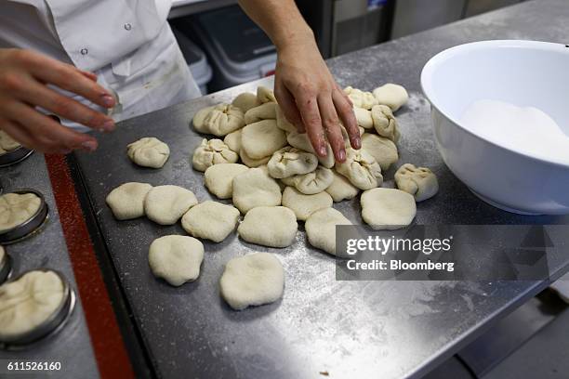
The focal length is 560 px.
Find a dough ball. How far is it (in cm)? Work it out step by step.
Location: (252, 280)
Endpoints: (220, 292), (283, 269)
Size in the image = sqrt((283 - 220)**2 + (292 - 269)**2) = 67 px
Physical size ~ 7.5 cm
Depth = focal length * physical size / size in the image = 560 * 7.5 / 67 = 62.7 cm
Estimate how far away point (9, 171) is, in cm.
76.3
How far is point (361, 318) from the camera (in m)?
0.617
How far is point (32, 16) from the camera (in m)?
0.845
